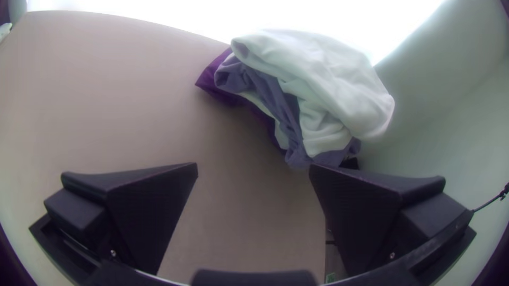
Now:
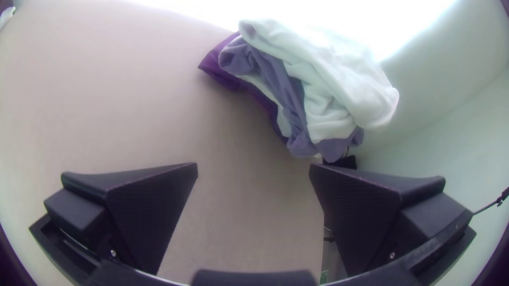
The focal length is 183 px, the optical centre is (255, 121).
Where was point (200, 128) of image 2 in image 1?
[200, 145]
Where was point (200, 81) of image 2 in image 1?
[198, 97]
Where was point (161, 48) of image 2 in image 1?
[158, 66]
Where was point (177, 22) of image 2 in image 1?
[172, 38]
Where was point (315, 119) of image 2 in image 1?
[310, 135]
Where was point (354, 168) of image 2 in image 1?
[356, 168]
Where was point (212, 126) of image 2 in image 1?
[211, 143]
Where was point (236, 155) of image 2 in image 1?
[236, 169]
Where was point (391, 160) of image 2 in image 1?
[392, 160]
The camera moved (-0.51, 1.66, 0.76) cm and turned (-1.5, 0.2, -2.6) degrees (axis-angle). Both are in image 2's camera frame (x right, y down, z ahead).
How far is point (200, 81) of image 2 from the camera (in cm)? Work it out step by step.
In image 1: (198, 97)
Lens distortion: small
Without the rotation = (198, 97) rotated by (1.5, -0.2, 2.6) degrees = (198, 89)
Shift in y = 89 - 81 = 8 px, too small to triangulate
Estimated depth ≈ 31.7 cm
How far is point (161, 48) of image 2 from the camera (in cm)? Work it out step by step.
In image 1: (158, 66)
Lens distortion: too large to triangulate
Estimated depth ≈ 30.6 cm
